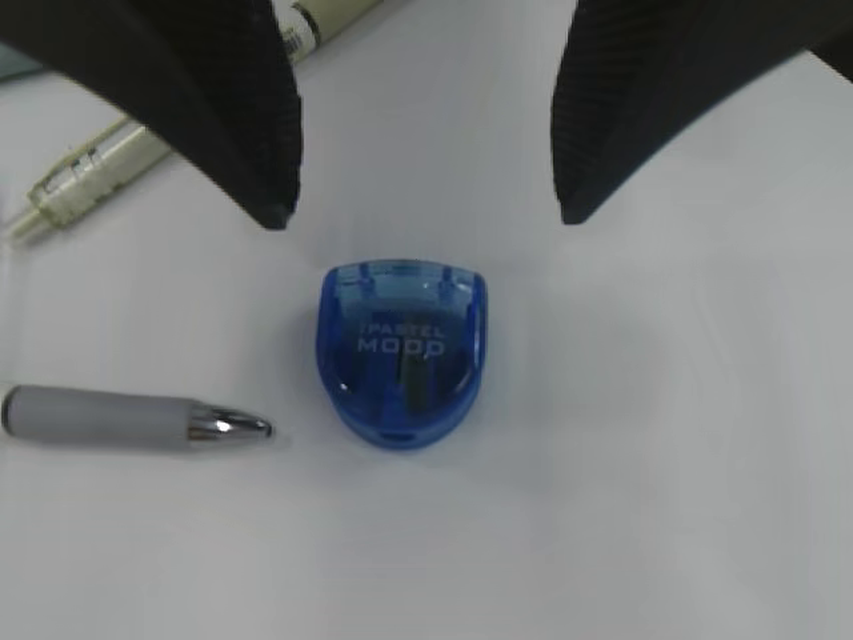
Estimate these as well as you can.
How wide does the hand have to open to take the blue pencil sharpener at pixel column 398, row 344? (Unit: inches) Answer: About 1.4 in
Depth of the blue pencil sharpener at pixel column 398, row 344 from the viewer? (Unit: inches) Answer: About 5.3 in
